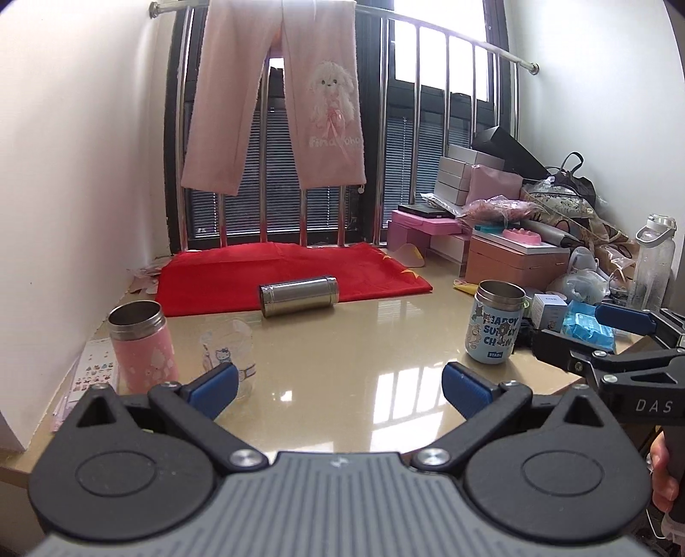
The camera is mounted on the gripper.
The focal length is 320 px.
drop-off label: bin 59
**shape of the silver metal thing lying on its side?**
cylinder

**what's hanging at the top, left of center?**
pink pants

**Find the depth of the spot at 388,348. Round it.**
approx. 0.51 metres

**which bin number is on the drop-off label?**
The drop-off label says bin 59.

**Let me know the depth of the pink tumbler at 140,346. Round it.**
approx. 0.32 metres

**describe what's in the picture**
A gripper faces a glossy beige surface by a window with tumblers, a clear cup, a red cloth, a metal cylinder, hanging pink clothing and a pile of boxes and bags on the right.

